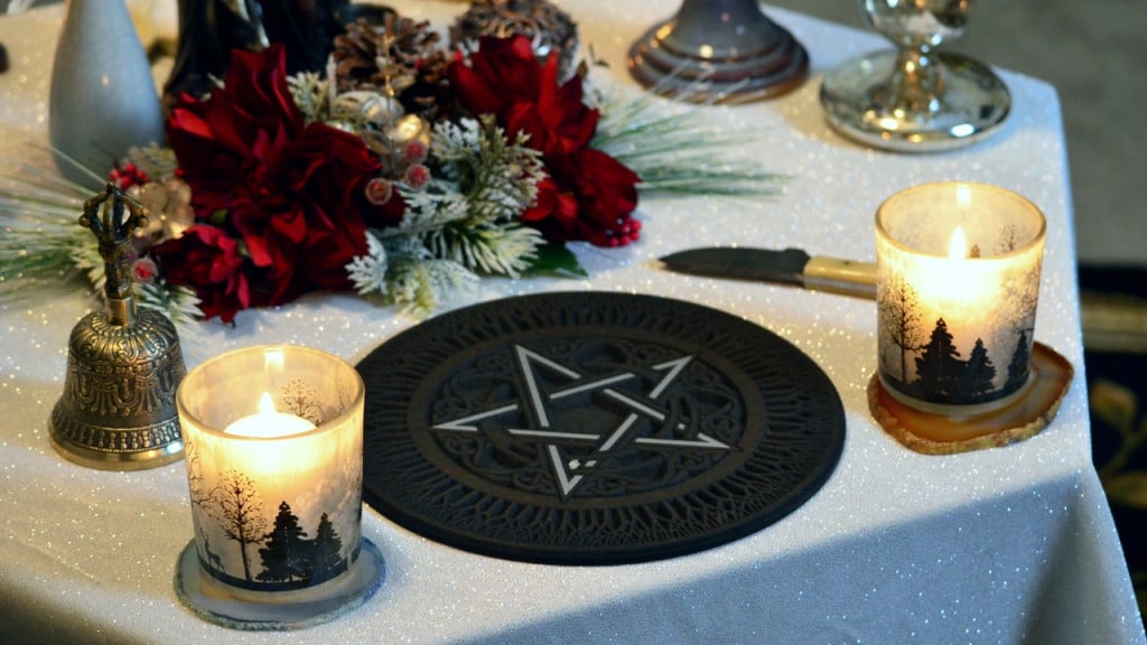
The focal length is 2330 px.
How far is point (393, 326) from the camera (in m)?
1.286
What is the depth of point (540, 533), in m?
1.099
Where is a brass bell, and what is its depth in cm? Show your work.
Position in the image: (120, 361)
Opposite edges: (112, 184), (122, 468)
Size in the image = sqrt((122 - 112)**2 + (468 - 184)**2) = 284 px
Real size ~ 14.2 cm
Distance = focal length * real size / size in the image = 2330 * 14.2 / 284 = 116.5 cm
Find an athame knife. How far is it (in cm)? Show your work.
Position in the image: (777, 268)
Opposite edges: (661, 259), (874, 279)
Size in the image = sqrt((874 - 661)**2 + (279 - 259)**2) = 214 px
Real size ~ 12.3 cm
Distance = focal length * real size / size in the image = 2330 * 12.3 / 214 = 133.9 cm
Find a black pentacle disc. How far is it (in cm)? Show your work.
Position in the image: (591, 427)
Opposite edges: (365, 430), (844, 427)
Size in the image = sqrt((844 - 365)**2 + (430 - 427)**2) = 479 px
Real size ~ 24.2 cm
Distance = focal length * real size / size in the image = 2330 * 24.2 / 479 = 117.7 cm
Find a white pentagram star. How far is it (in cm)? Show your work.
Position in the image: (579, 385)
Opposite edges: (435, 424), (728, 448)
Size in the image = sqrt((728 - 435)**2 + (448 - 424)**2) = 294 px
Real size ~ 15.0 cm
Distance = focal length * real size / size in the image = 2330 * 15.0 / 294 = 118.9 cm
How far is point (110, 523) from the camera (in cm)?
111.4
